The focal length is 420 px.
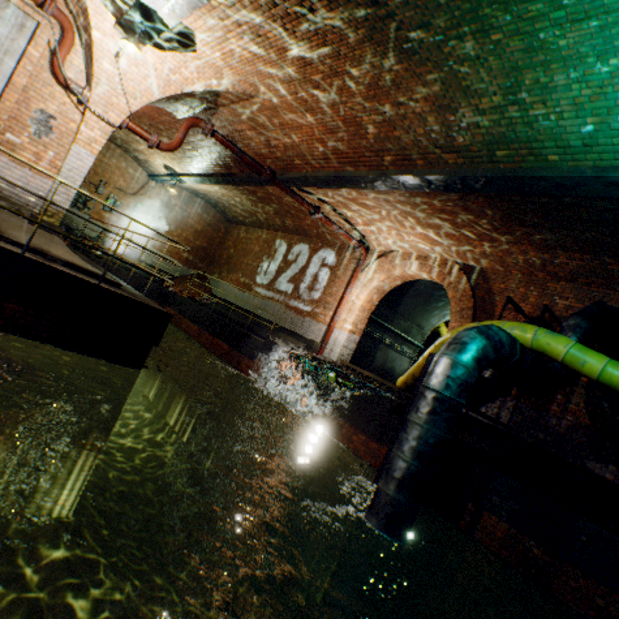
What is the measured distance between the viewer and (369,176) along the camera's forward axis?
28.7ft

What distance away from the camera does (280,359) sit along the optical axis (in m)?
12.3

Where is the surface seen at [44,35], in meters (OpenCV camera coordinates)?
(-4.93, -5.10, 7.10)

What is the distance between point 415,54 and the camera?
562cm

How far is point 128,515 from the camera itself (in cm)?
1004

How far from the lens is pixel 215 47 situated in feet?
22.8

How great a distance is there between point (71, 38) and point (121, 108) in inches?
57.4

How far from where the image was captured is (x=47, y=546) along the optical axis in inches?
280

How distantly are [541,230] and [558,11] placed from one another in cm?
540

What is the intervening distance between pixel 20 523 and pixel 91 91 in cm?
805

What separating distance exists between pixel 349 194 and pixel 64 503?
9476 millimetres

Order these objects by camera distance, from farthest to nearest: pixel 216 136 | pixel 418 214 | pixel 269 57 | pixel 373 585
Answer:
pixel 418 214 > pixel 216 136 > pixel 269 57 > pixel 373 585

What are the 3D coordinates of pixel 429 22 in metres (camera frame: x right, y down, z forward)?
(1.43, -3.47, 5.04)

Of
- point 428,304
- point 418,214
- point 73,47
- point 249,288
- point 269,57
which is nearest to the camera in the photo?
point 269,57

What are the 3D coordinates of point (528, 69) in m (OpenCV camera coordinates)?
(2.61, -2.90, 5.18)

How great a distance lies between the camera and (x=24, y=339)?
21.0ft

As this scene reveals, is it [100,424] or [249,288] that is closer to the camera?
[100,424]

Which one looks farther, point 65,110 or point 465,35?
point 65,110

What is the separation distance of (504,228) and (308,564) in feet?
28.5

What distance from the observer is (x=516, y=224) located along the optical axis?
30.5 ft

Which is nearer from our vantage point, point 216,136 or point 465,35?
point 465,35

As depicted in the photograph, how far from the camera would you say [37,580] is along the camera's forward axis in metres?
6.65

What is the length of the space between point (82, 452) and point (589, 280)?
11.2m
